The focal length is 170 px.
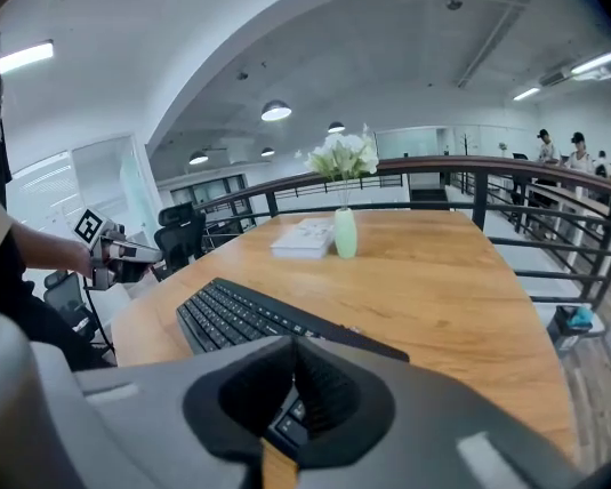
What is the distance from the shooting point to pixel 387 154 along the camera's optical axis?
204.12 inches

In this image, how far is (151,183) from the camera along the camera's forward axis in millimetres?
1927

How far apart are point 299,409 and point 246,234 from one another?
0.791 m

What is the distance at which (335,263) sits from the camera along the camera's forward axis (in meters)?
0.439

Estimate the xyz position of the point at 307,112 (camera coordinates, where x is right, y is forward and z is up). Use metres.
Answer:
(0.120, 4.694, 4.137)

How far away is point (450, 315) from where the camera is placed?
0.725 feet

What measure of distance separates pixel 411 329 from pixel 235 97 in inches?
192.42

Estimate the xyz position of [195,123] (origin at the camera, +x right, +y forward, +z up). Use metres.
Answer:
(-2.874, 3.590, 3.280)

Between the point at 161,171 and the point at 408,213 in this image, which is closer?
the point at 408,213

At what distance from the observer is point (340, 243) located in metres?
0.438

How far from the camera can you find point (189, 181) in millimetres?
4737

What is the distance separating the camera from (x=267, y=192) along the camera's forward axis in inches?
47.86

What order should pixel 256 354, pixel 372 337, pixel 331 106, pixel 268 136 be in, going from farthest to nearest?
pixel 268 136
pixel 331 106
pixel 372 337
pixel 256 354

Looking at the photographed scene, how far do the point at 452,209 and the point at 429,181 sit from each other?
220.59 inches

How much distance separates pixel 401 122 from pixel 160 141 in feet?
19.712

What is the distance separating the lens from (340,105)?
437.2cm

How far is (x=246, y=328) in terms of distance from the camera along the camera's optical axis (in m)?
0.238

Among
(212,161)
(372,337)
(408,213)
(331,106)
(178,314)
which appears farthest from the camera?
(212,161)

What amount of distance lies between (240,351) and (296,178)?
43.04 inches

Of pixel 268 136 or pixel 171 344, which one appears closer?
pixel 171 344

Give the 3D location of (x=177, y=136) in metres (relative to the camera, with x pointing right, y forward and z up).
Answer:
(-3.568, 3.726, 3.127)

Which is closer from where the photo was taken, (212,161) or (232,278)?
(232,278)

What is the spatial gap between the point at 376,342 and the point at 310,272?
258 millimetres
